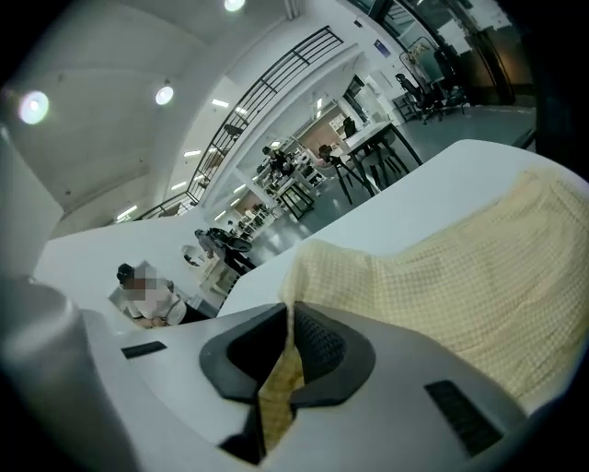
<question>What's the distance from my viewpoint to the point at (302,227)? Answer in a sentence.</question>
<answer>In this image, the depth of the point at (302,227) is roughly 282.6 centimetres.</answer>
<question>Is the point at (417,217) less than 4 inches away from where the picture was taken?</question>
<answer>no</answer>
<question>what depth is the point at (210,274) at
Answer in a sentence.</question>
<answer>Measured from the camera, the point at (210,274) is 259.6 centimetres away.</answer>
